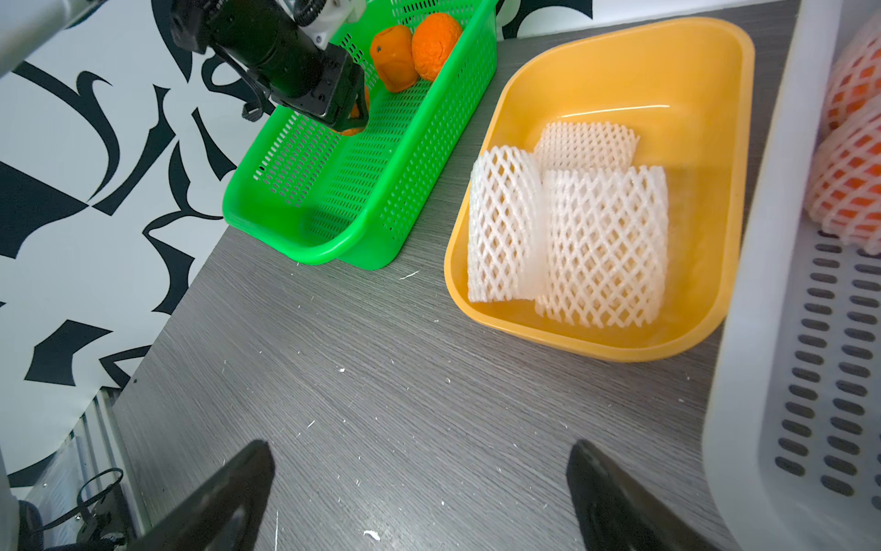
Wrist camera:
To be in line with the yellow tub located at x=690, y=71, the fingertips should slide 20 centimeters right.
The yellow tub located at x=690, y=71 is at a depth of 24 centimeters.
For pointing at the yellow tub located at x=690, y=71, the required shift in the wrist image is up.
